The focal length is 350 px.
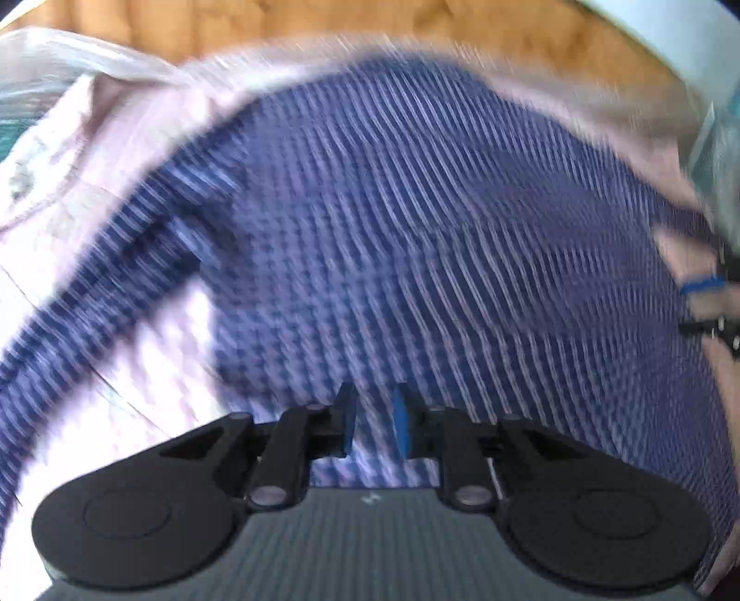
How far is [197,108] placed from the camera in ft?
0.91

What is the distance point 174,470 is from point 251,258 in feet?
0.54

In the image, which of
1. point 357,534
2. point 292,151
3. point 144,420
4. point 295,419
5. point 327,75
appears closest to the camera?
point 357,534

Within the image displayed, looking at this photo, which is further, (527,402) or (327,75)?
(327,75)

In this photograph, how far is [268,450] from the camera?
76 millimetres

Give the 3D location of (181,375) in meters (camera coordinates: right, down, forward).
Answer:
(-0.106, 0.030, 0.166)

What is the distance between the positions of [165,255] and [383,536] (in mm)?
204

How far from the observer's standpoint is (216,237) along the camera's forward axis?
0.668 ft

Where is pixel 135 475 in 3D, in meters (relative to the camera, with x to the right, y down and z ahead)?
(-0.052, 0.034, 0.056)

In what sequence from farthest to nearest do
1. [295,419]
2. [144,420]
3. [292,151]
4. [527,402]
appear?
[292,151] > [527,402] > [144,420] > [295,419]

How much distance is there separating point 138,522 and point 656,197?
2.106 ft

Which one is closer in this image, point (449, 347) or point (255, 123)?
point (449, 347)

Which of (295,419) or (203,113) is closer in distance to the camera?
(295,419)

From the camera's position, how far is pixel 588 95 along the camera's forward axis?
16.54 inches

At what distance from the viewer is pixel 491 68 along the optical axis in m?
0.40

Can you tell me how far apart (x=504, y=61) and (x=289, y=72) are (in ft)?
1.09

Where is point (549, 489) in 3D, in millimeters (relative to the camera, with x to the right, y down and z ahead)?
(36, 34, 57)

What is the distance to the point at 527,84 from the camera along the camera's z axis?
416 millimetres

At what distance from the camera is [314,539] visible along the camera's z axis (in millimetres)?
49

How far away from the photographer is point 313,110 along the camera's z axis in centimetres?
28.5

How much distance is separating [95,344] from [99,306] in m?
0.02

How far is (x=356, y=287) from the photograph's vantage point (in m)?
0.21

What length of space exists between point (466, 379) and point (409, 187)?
0.500 ft
